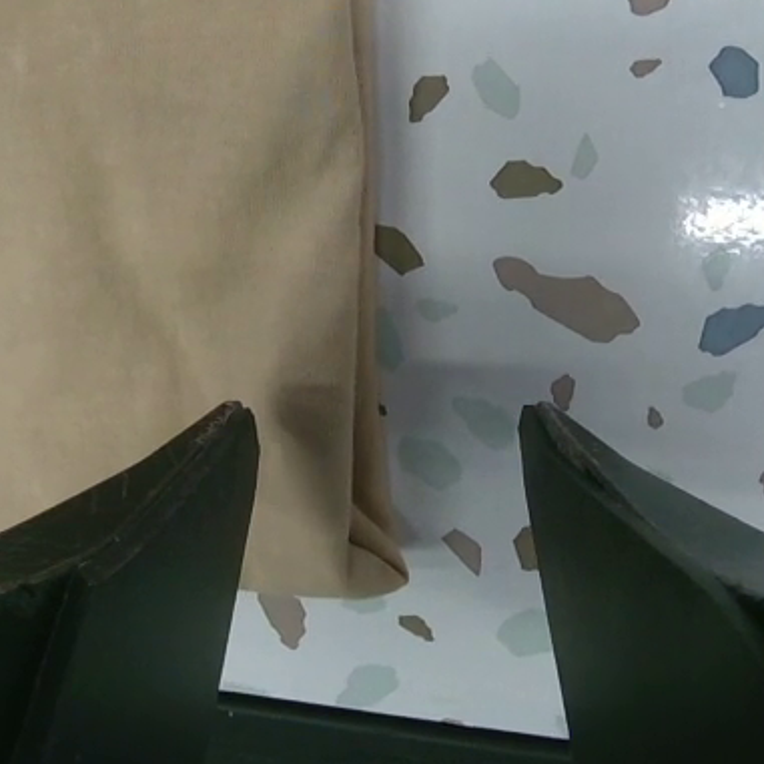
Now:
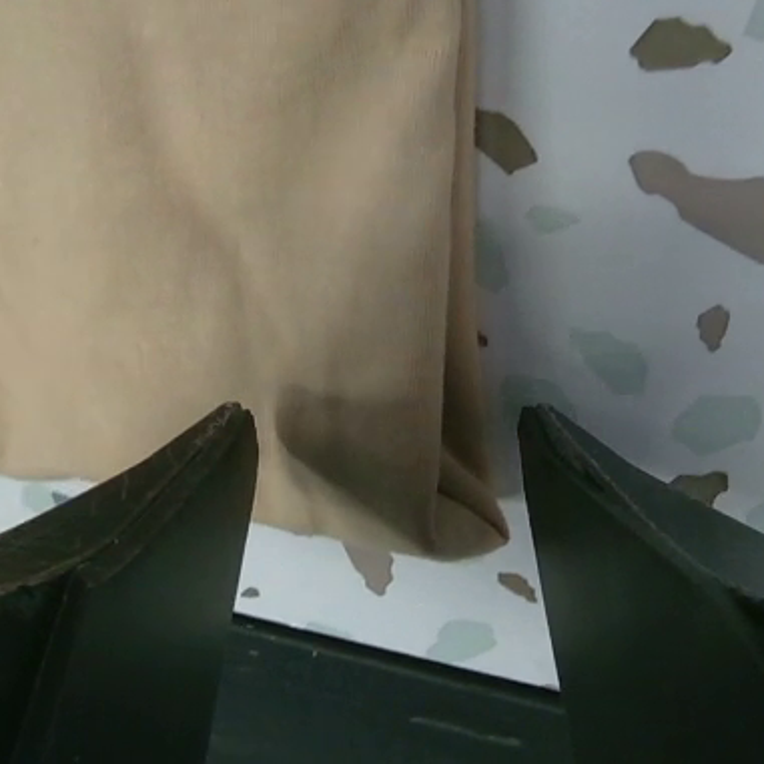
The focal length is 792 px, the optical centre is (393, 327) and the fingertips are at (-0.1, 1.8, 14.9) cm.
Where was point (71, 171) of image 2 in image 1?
[25, 272]
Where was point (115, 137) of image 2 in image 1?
[71, 244]
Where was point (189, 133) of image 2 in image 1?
[139, 242]
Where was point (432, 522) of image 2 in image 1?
[344, 568]
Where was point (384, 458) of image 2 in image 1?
[305, 509]
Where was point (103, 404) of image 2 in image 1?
[42, 479]
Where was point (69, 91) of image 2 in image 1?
[30, 205]
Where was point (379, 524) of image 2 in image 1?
[300, 570]
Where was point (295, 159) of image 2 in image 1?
[230, 263]
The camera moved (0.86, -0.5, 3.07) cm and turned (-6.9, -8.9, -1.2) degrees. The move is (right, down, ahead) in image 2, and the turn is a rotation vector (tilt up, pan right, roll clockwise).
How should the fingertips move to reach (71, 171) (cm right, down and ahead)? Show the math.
Same point in image 1: (25, 272)
Lens distortion: small
With the camera's turn undone = (25, 272) rotated by (6.9, 8.9, 1.2) degrees = (163, 174)
Parallax in x = 163 - 71 = 92 px
Pixels from centre = 163 - 393 = -230 px
Depth = (focal length * move right - pixels from centre * move ahead) / parallax = (792 * 0.86 - (-230) * 3.07) / 92 = (681.12 - (-706.1)) / 92 = 1387.22 / 92 = 15.1 cm
Right of the camera = (x - centre x) * depth / focal length = (71 - 393) * 15.1 / 792 = -6.1 cm
Down from the camera = (y - centre y) * depth / focal length = (171 - 327) * 15.1 / 792 = -3.0 cm
From the fingertips = (right, down, depth) - fingertips = (-6.1, -3.0, 15.1) - (-0.1, 1.8, 14.9) = (-6.0, -4.8, 0.2) cm
If I closed now, would that point be between the fingertips? no
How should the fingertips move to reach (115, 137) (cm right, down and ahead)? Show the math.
Same point in image 1: (71, 244)
Lens distortion: small
With the camera's turn undone = (71, 244) rotated by (6.9, 8.9, 1.2) degrees = (205, 147)
Parallax in x = 205 - 115 = 90 px
Pixels from centre = 205 - 393 = -188 px
Depth = (focal length * move right - pixels from centre * move ahead) / parallax = (792 * 0.86 - (-188) * 3.07) / 90 = (681.12 - (-577.16)) / 90 = 1258.28 / 90 = 14.0 cm
Right of the camera = (x - centre x) * depth / focal length = (115 - 393) * 14.0 / 792 = -4.9 cm
Down from the camera = (y - centre y) * depth / focal length = (137 - 327) * 14.0 / 792 = -3.4 cm
From the fingertips = (right, down, depth) - fingertips = (-4.9, -3.4, 14.0) - (-0.1, 1.8, 14.9) = (-4.8, -5.2, -0.9) cm
If I closed now, would that point be between the fingertips? no
